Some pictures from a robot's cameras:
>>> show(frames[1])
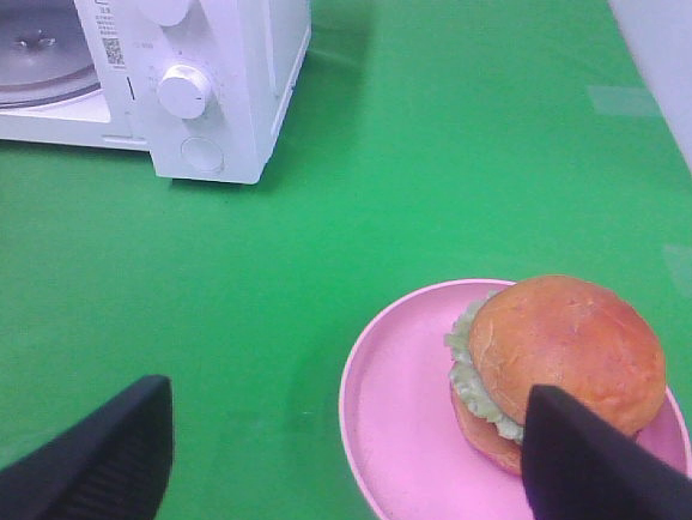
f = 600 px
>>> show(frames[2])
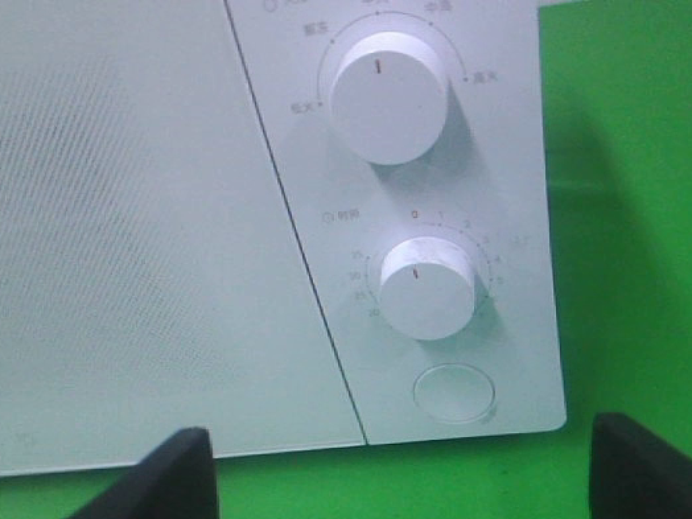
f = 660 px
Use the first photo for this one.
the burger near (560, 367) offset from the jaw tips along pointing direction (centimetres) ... 16.8
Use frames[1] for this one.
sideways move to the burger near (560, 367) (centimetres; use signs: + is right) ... +10.9
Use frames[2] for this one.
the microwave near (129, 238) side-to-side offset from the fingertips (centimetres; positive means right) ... -9.6
